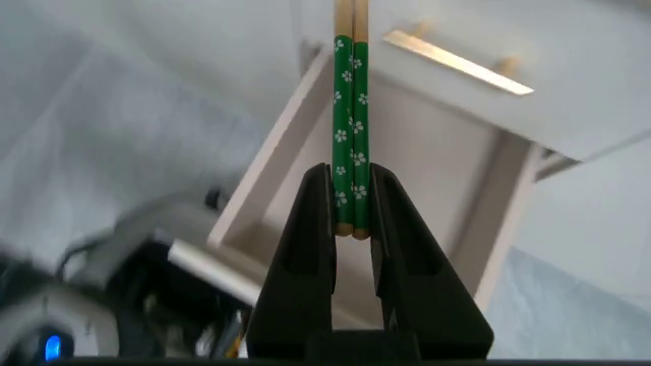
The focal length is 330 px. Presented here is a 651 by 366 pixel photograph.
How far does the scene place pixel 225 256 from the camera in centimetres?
40.7

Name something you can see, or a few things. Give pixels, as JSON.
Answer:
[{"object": "chopsticks", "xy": [351, 122]}]

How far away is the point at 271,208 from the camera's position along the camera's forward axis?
54.2 centimetres

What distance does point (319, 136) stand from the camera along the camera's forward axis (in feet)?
1.814
